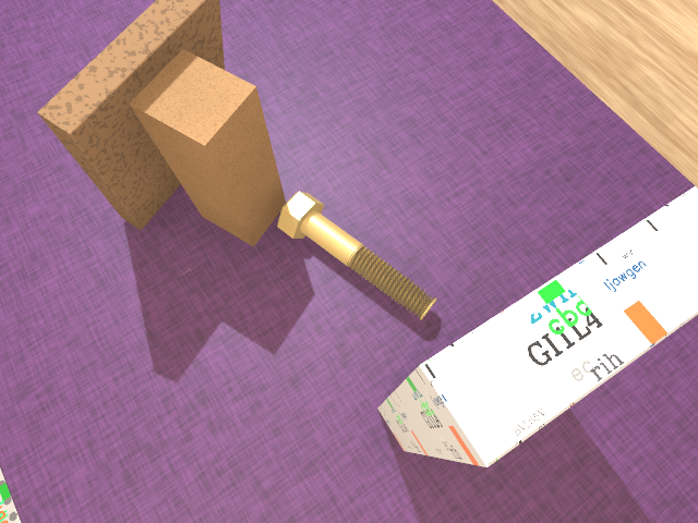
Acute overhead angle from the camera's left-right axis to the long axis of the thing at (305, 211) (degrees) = 38°
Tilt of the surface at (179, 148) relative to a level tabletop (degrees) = 90°
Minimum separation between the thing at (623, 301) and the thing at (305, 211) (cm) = 3.2 cm
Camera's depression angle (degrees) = 69°
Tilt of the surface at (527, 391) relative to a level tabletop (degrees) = 0°
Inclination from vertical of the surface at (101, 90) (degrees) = 76°
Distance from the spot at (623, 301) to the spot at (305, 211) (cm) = 22.6 cm
